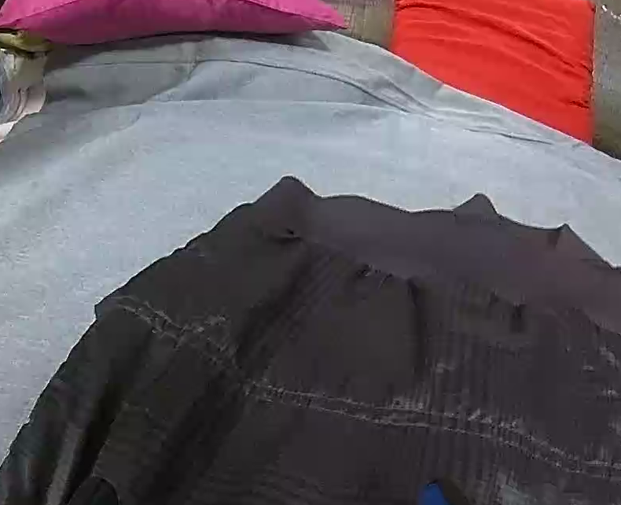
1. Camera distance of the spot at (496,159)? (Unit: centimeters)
Approximately 51.0 cm.
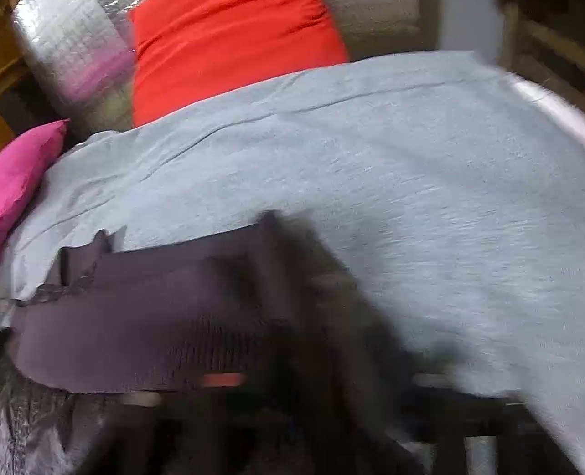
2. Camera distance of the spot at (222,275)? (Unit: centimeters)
Approximately 14.4 cm.
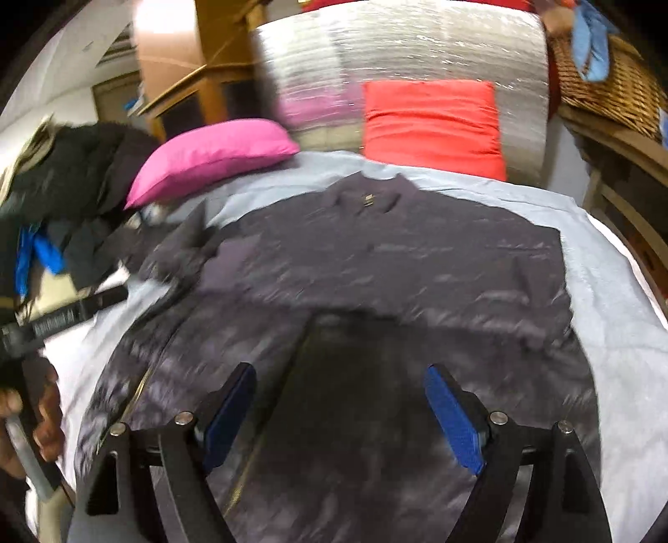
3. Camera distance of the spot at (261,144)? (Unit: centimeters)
Approximately 41.2 cm.
